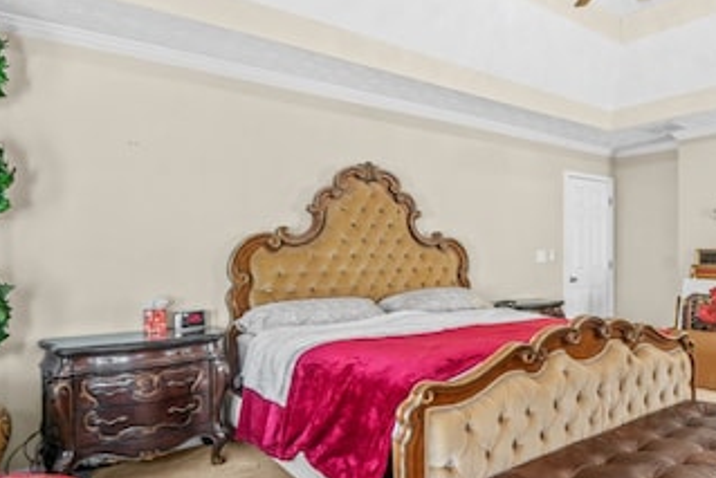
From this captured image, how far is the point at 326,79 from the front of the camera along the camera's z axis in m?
4.52

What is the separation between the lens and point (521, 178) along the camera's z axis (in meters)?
5.68

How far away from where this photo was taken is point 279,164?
447cm

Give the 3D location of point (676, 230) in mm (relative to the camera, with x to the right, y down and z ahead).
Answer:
(3799, -112, 5656)

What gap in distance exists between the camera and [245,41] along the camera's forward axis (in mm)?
3926

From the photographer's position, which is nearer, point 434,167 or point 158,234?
point 158,234

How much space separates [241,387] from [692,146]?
199 inches

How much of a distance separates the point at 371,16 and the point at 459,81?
0.94 m

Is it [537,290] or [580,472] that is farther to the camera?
[537,290]

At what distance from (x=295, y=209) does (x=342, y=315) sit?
982 mm

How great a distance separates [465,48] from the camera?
4.41 meters

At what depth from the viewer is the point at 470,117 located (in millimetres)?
5275

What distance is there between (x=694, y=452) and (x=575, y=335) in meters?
0.71

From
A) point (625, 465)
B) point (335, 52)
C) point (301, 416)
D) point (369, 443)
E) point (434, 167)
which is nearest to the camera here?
point (625, 465)

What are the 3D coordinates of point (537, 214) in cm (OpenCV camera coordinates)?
(207, -28, 578)

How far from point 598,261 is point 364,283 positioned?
3.34 m

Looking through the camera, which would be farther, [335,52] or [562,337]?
[335,52]

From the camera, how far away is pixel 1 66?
3387mm

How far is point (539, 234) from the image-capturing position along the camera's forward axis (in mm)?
5794

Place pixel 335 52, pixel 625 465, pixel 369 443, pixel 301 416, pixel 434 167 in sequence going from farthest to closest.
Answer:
pixel 434 167 > pixel 335 52 > pixel 301 416 > pixel 369 443 > pixel 625 465

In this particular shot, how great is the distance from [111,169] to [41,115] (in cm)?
45

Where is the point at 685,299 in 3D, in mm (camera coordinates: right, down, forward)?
(3251, 602, 4666)

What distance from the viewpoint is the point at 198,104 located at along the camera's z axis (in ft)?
13.9
